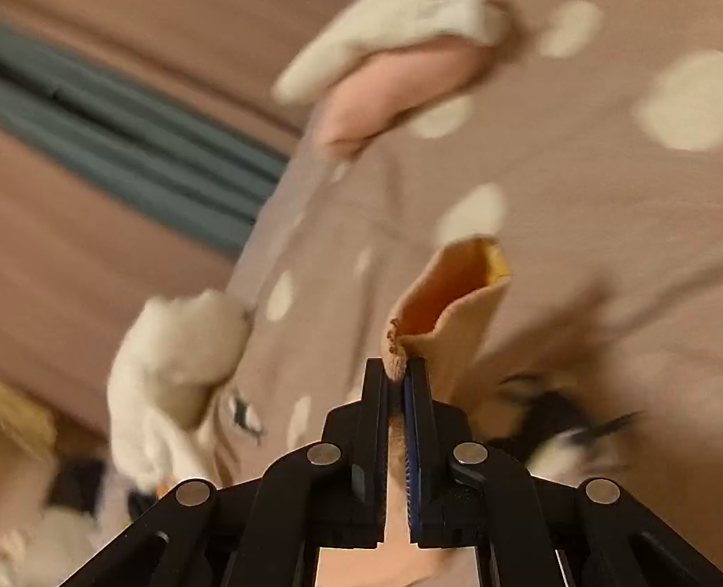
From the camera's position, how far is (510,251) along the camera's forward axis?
0.24 meters

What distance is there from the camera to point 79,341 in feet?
4.31

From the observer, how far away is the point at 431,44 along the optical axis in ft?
1.09

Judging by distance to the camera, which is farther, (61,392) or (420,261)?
(61,392)

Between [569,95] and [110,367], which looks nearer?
[569,95]

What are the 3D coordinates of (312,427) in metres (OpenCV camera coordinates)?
(-0.049, 0.133, 0.407)

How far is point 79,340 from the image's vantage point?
1311 millimetres

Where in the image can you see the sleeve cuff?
(448, 299)

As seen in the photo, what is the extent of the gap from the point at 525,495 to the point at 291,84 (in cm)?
48.8

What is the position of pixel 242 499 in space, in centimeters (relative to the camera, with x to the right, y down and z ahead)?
(-2.3, 4.0, 7.3)

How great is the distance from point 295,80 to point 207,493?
0.47m

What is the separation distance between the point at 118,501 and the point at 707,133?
1304mm

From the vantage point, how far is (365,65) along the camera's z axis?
0.38m

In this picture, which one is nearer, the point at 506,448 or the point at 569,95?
the point at 506,448

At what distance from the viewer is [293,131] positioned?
112.6cm

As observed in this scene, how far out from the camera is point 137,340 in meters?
0.56

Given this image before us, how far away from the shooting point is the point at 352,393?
1.134ft

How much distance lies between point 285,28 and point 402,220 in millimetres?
937
